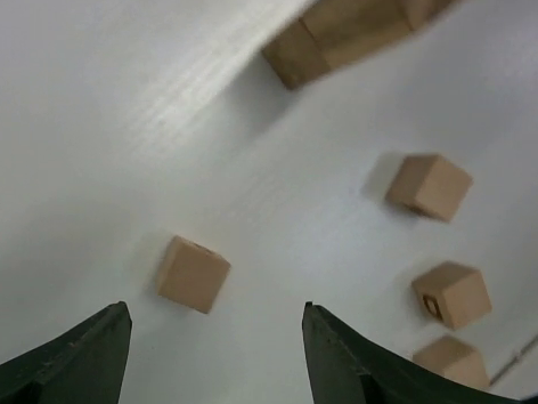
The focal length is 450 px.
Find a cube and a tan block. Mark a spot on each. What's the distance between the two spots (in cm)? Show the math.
Cube: at (451, 292), depth ≈ 26.8 cm
Tan block: at (193, 273), depth ≈ 23.0 cm
Gap in the image plane ≈ 15.3 cm
Depth gap = 26.8 - 23.0 = 3.8 cm
Total distance = sqrt(gap in the image plane^2 + depth gap^2) = sqrt(15.3^2 + 3.8^2) = 15.8 cm
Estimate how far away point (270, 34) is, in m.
0.24
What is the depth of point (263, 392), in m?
0.28
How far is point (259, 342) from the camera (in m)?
0.28
